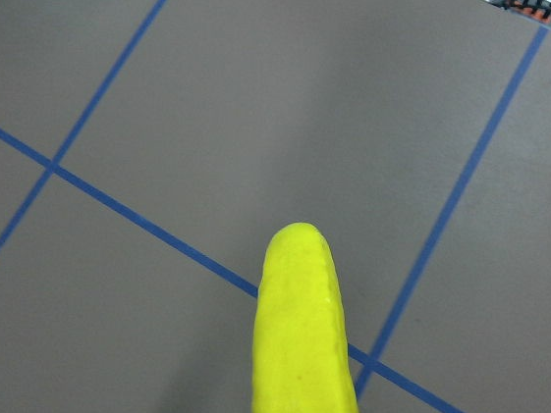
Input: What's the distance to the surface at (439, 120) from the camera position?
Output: 47.0 cm
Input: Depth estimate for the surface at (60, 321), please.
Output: 46.2 cm
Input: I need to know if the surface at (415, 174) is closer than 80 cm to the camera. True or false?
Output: True
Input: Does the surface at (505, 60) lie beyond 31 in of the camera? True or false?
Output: False
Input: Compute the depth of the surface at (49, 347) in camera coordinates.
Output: 45.7 cm
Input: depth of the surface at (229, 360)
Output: 43.9 cm
